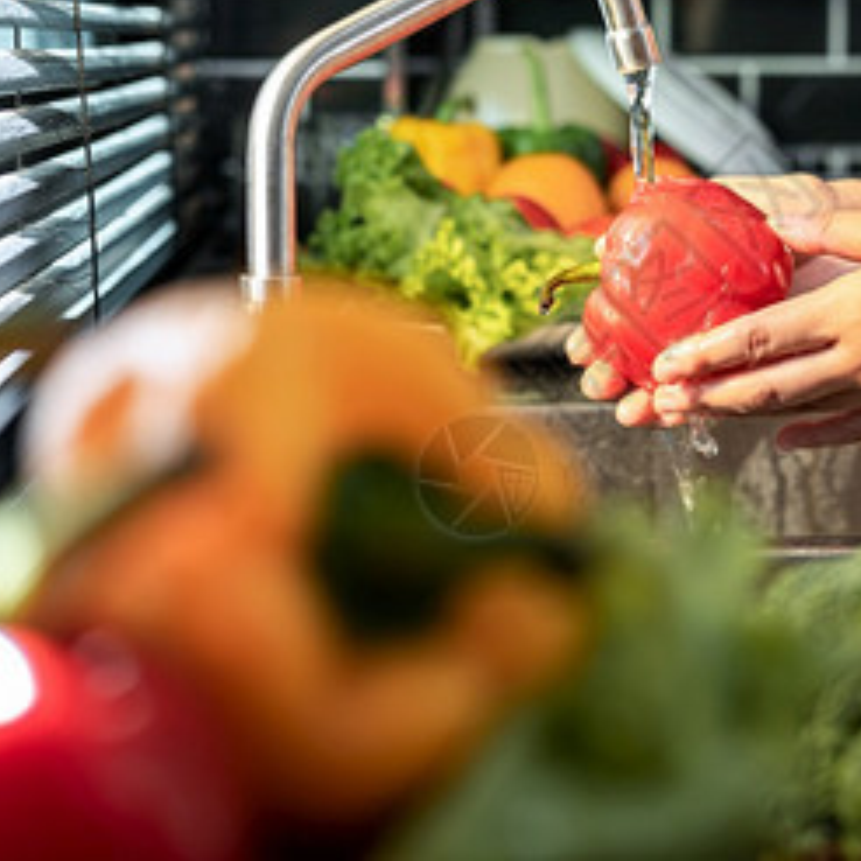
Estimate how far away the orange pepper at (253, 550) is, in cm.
26.5
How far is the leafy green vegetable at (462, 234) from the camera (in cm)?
162.3
